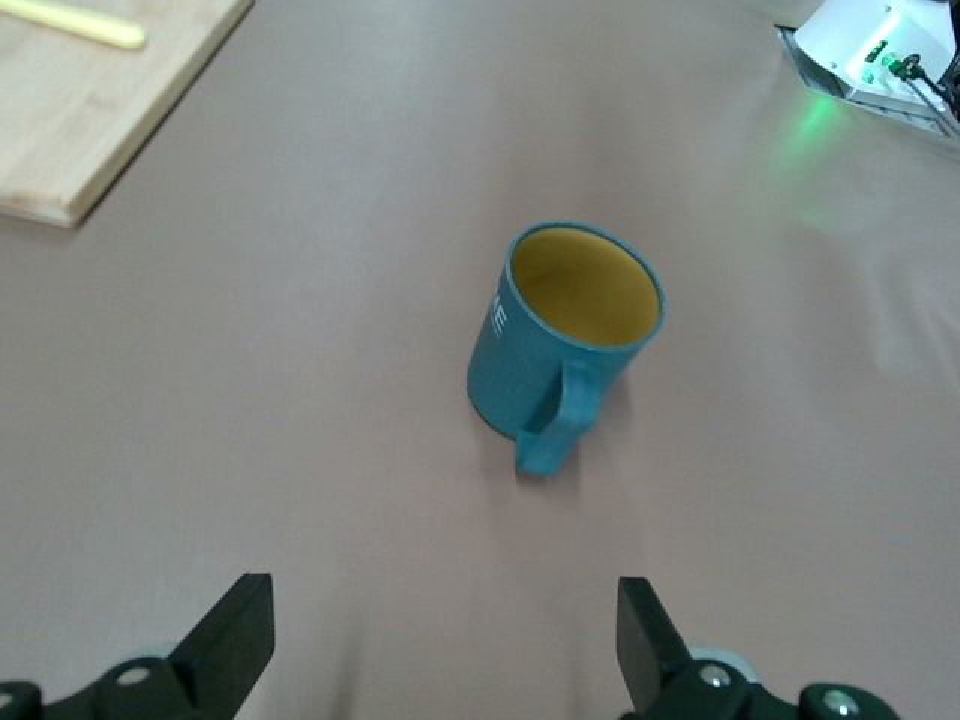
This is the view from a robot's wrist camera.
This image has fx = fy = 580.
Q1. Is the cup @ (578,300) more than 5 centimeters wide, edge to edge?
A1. yes

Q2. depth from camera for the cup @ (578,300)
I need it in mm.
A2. approximately 318 millimeters

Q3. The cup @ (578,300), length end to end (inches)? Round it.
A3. approximately 5 inches

